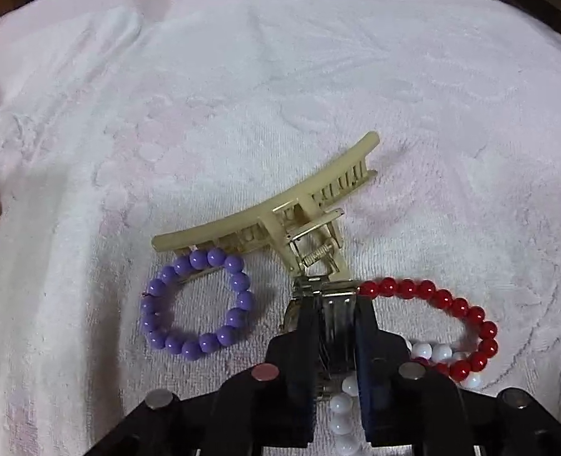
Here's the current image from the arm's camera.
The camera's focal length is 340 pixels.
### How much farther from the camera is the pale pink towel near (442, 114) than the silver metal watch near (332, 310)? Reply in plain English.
The depth offset of the pale pink towel near (442, 114) relative to the silver metal watch near (332, 310) is 4.0 inches.

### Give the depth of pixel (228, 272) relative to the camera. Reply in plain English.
The distance from the camera to pixel (228, 272) is 6.6 inches.

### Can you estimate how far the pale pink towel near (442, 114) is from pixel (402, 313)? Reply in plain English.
The direct distance between pixel (402, 313) and the pale pink towel near (442, 114) works out to 6.3 inches.

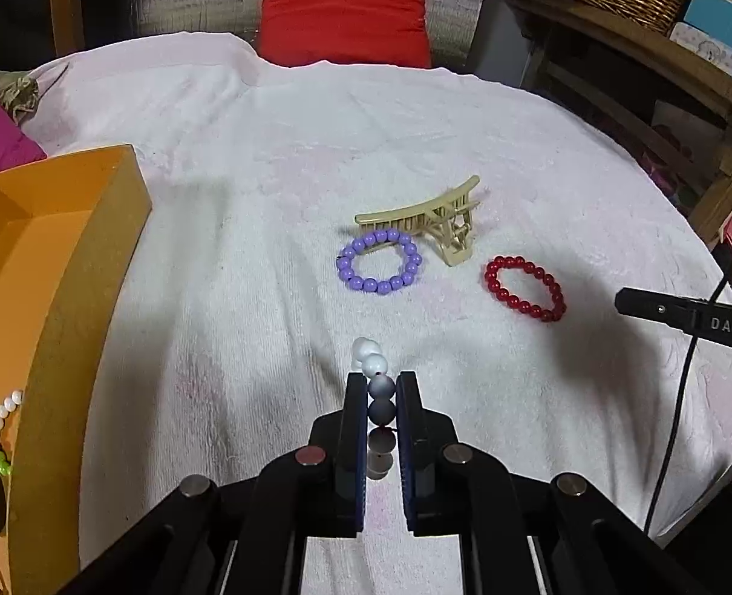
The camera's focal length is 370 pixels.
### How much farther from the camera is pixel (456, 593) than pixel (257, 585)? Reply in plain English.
The depth offset of pixel (456, 593) relative to pixel (257, 585) is 4.1 inches.

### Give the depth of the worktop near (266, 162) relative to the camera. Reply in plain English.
The distance from the camera to the worktop near (266, 162) is 13.1 inches.

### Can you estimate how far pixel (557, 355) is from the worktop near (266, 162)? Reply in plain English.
The direct distance between the worktop near (266, 162) and pixel (557, 355) works out to 11.9 inches.

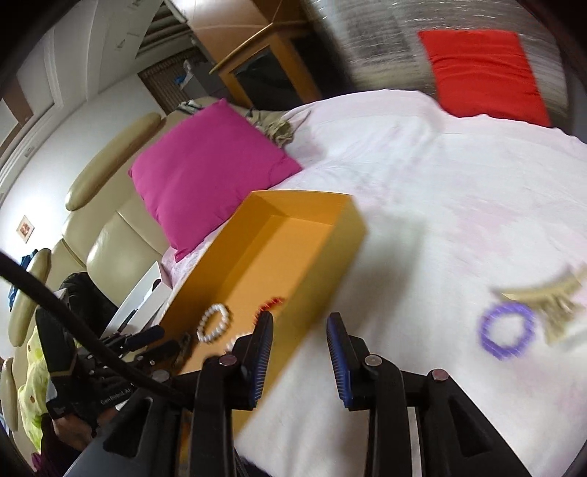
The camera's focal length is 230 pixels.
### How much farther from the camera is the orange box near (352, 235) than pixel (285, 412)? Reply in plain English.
The depth offset of the orange box near (352, 235) relative to pixel (285, 412) is 2.0 inches.

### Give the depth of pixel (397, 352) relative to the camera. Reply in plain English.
The distance from the camera to pixel (397, 352) is 6.9 inches.

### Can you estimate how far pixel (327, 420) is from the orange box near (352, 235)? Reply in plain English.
The direct distance between the orange box near (352, 235) and pixel (327, 420) works out to 7.5 inches.

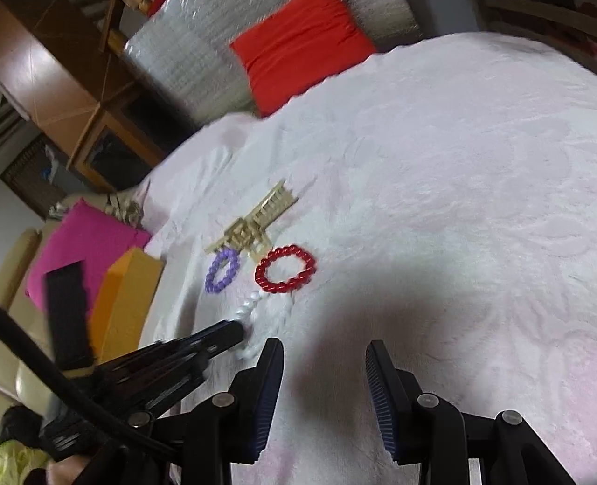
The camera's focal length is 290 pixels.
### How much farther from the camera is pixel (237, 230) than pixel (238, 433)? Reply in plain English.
The depth offset of pixel (237, 230) relative to pixel (238, 433) is 10.2 inches.

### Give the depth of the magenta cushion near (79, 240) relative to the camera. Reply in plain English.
The distance from the camera to the magenta cushion near (79, 240) is 26.1 inches.

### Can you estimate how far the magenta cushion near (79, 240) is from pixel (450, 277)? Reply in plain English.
The direct distance between pixel (450, 277) and the magenta cushion near (79, 240) works out to 35.2 inches.

